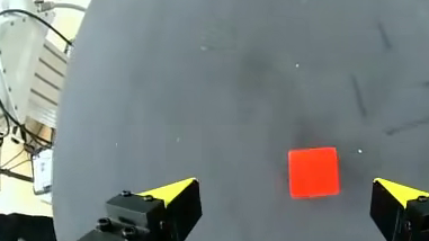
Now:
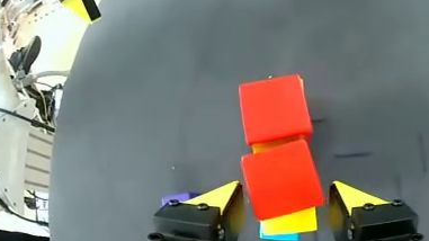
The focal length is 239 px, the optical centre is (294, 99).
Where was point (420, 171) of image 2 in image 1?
out of view
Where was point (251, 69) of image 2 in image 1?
out of view
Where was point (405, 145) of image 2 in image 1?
out of view
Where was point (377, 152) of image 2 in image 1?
out of view
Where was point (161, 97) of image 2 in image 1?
out of view
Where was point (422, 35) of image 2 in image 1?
out of view
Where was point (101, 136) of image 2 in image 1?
out of view
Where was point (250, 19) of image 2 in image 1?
out of view
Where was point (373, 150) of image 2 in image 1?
out of view
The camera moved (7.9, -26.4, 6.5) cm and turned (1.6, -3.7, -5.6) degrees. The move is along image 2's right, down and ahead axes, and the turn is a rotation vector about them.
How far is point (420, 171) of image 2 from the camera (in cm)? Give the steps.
Match in image 1: out of view, so can't triangulate
Estimated depth ~ 20.5 cm
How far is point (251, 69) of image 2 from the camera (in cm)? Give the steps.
Match in image 1: out of view, so can't triangulate
Estimated depth ~ 25.1 cm
